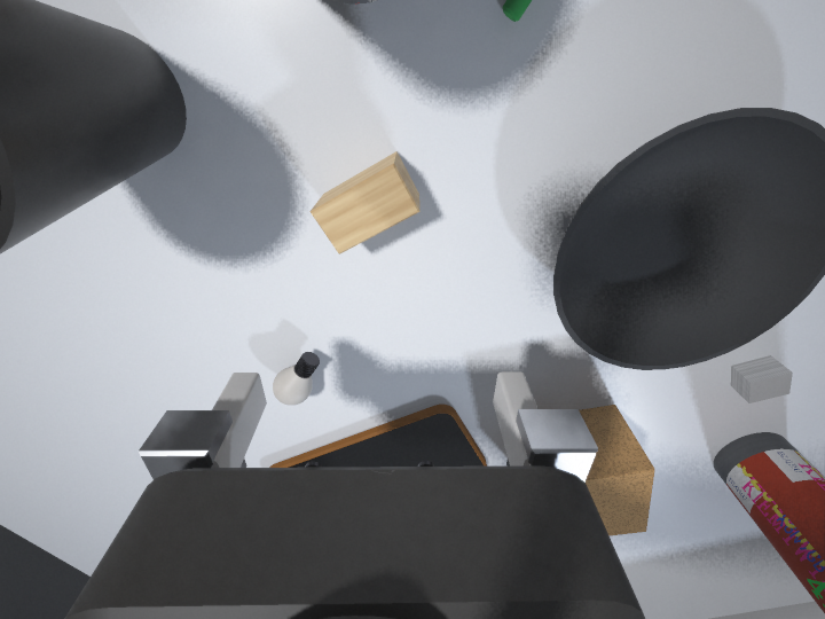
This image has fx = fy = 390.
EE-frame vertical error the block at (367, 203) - 3 inches up
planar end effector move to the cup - 3 inches to the left, 4 inches up
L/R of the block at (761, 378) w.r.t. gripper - Right
